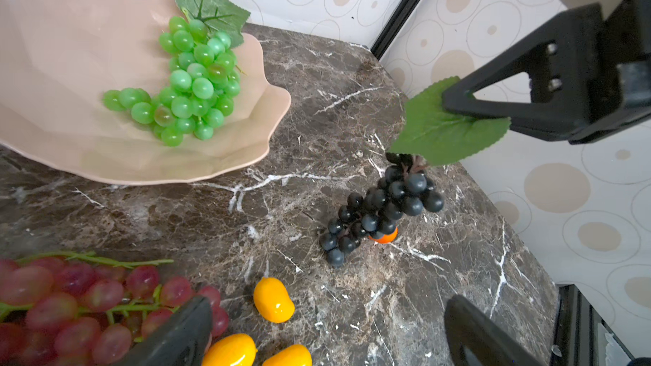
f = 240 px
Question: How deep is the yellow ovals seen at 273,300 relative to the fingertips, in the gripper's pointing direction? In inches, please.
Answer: 3 inches.

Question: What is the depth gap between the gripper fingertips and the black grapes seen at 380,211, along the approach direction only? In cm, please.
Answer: 14 centimetres.

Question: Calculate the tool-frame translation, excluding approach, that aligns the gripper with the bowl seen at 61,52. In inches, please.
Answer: Left by 10 inches, up by 3 inches.

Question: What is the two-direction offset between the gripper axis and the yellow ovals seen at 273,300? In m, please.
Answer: Left by 0.04 metres, down by 0.09 metres.

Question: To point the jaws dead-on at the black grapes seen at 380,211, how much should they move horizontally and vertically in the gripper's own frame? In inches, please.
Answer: Right by 2 inches, down by 2 inches.

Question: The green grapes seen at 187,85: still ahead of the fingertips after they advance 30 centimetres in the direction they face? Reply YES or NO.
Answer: NO.

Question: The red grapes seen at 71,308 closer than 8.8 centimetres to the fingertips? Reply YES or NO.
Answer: NO.

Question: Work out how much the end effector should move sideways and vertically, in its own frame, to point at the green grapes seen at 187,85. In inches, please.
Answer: Left by 5 inches, up by 2 inches.

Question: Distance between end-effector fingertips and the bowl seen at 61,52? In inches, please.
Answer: 13 inches.

